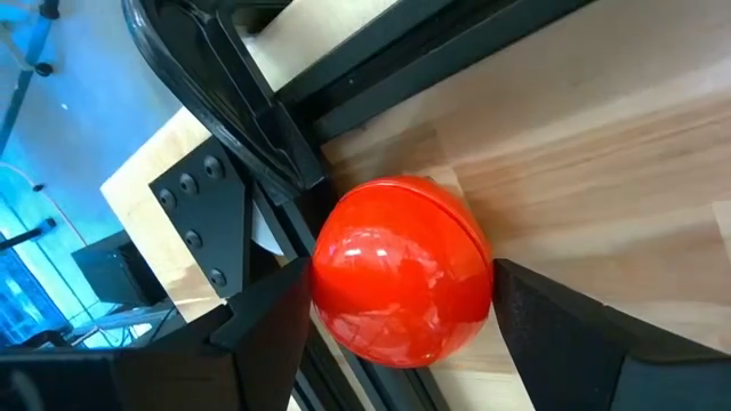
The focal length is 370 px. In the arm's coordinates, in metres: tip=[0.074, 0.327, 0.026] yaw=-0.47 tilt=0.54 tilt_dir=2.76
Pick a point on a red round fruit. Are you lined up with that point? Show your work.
Red round fruit: pixel (399, 284)
Going straight down, the gripper lands at: (402, 273)
Error right in the image ≈ 0.005 m
Error up in the image ≈ 0.005 m (measured parallel to the ground, though from here the point appears below the landing spot)
Image right, in the arm's axes = (cos(yaw), sin(yaw)) = (cos(-0.47), sin(-0.47)) = (0.892, -0.453)
Image up, in the arm's axes = (-sin(yaw), cos(yaw)) = (0.453, 0.892)
Move = error right * image right + error up * image up = 0.005 * (0.892, -0.453) + 0.005 * (0.453, 0.892) = (0.007, 0.002) m
Goal = tip + move = (0.074, 0.327) + (0.007, 0.002) = (0.081, 0.329) m
Length of the move = sqrt(0.007^2 + 0.002^2) = 0.007 m
Lined up (within 0.02 m)? 0.007 < 0.02, so yes
